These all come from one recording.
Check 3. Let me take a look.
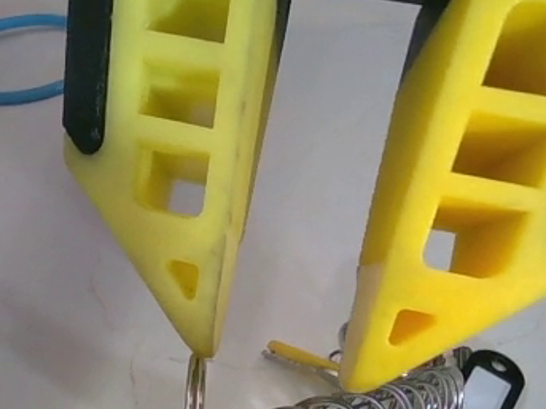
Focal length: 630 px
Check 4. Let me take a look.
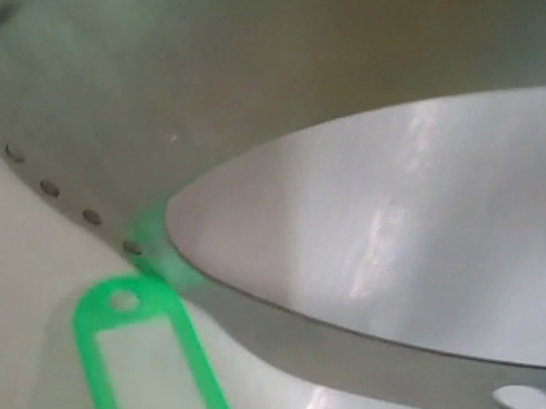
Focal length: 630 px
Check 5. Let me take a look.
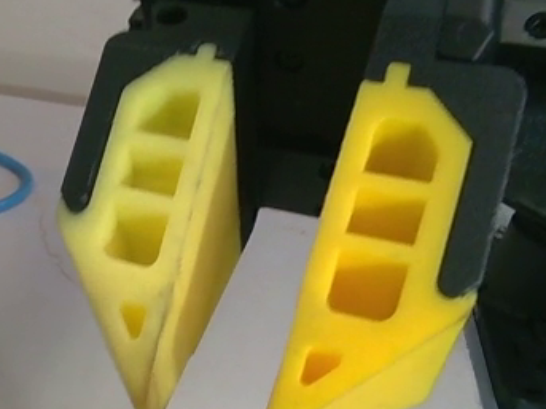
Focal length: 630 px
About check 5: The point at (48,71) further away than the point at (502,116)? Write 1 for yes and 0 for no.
1
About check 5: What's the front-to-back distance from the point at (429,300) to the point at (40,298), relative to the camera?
About 0.286 metres
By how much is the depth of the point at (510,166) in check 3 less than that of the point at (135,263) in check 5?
0.023 metres
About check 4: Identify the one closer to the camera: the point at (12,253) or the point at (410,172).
The point at (12,253)
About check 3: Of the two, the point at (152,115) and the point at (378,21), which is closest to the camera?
The point at (152,115)
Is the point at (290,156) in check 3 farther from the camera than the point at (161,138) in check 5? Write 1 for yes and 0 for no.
1
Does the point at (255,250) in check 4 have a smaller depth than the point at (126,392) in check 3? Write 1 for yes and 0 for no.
1
